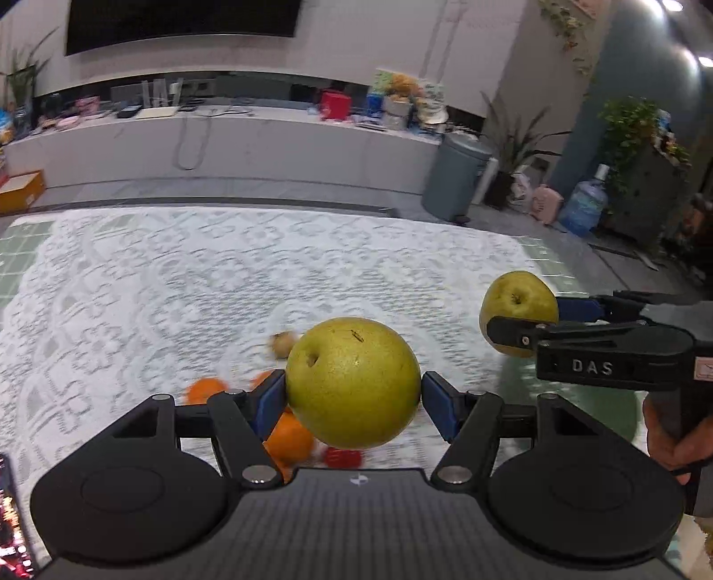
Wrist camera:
Query: Estimate depth: the surface at x=596, y=205. In meters, please. Roughly is fine. Just the number.
Result: 1.8
Query: How far into the scene is the surface at x=443, y=118, counting from the camera? In meters, please. Roughly is fine. Just the number.
Result: 1.6
Query: camera to the surface at x=469, y=173 distance pls
In meters, please. Roughly is fine. Just the number.
Result: 1.4
Query: Could you estimate how far the surface at x=420, y=196 is from the camera? In meters, please. Roughly is fine. Just the number.
Result: 1.7
Query: How far into the scene is the surface at x=168, y=337, counting from the camera? In meters, please. Roughly is fine. Just the number.
Result: 0.3
Query: From the camera, how far is the surface at x=538, y=174? In meters, please. Roughly is fine. Just the number.
Result: 2.0
Query: Given 0.81 meters, is the surface at x=317, y=197 nearer the camera than that?
Result: no
